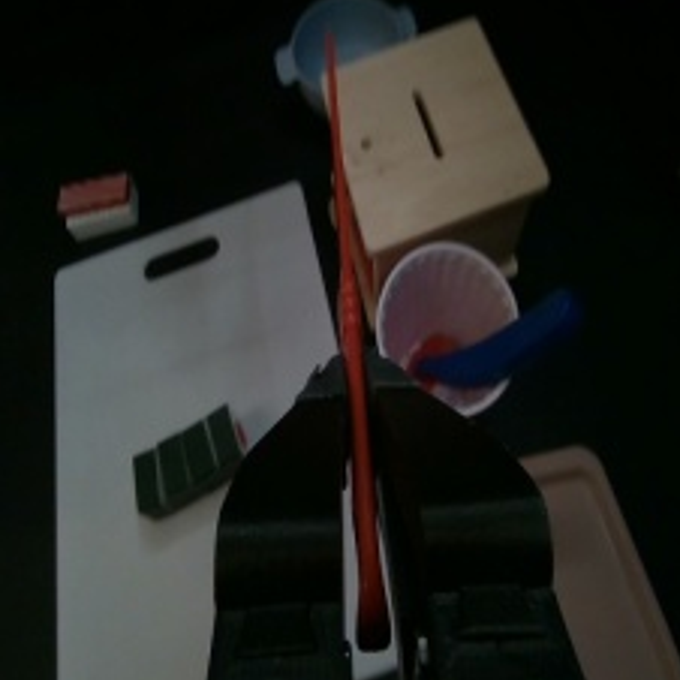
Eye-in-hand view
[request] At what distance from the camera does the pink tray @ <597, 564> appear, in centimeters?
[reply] I'd say 36.2 cm.
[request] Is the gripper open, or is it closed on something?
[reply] Closed on a thin red object.
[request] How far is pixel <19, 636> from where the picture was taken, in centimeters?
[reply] Its depth is about 36.5 cm.
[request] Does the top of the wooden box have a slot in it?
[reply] Yes, it has a narrow slot.
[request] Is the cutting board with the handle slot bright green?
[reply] No, it is white or light grey.
